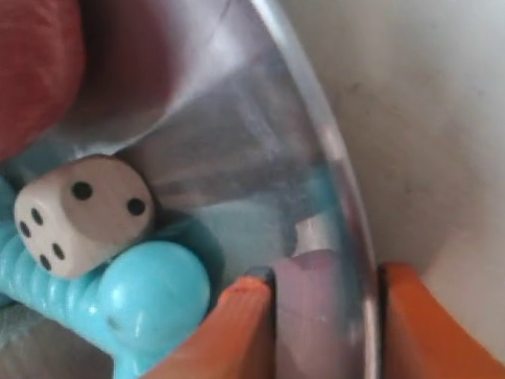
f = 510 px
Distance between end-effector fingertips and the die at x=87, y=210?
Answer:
0.064 m.
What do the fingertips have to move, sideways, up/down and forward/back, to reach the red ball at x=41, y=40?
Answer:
Left by 0.062 m / up by 0.059 m / forward by 0.014 m.
